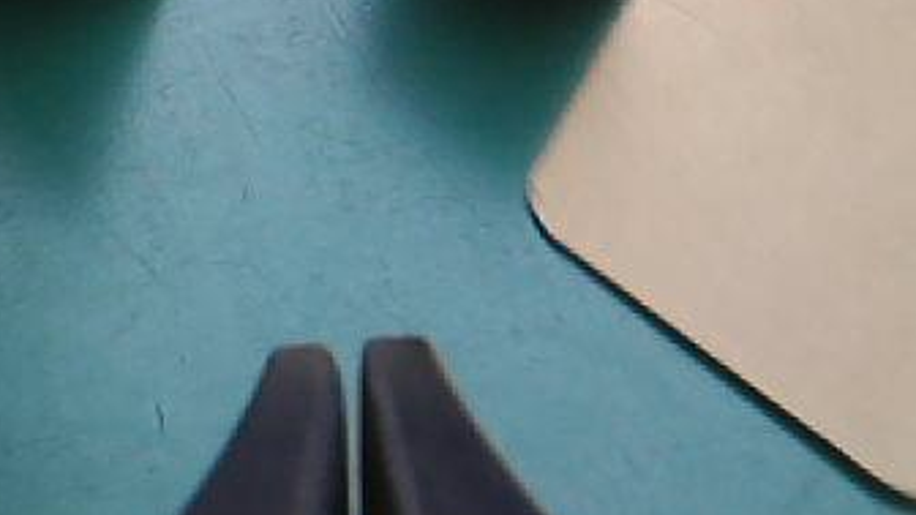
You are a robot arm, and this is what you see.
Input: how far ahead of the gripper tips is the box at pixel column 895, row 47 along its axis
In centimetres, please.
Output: 28.4 centimetres
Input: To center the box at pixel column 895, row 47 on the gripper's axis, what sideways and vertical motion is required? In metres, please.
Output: 0.169 metres to the right; 0.062 metres down
